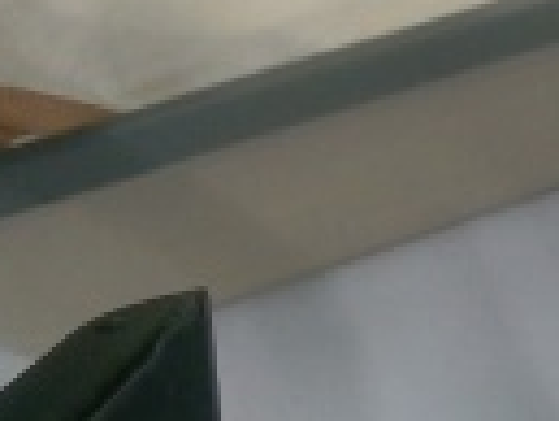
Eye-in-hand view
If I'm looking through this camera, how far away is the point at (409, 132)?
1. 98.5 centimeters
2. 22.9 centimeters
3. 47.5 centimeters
2
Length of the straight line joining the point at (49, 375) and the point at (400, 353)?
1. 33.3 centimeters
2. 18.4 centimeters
2
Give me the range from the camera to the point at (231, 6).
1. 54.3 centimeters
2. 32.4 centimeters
2
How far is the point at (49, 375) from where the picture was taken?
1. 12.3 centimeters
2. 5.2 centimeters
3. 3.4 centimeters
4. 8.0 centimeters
4
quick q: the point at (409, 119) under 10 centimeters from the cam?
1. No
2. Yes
1
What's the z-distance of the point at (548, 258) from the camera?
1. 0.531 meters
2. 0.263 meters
2
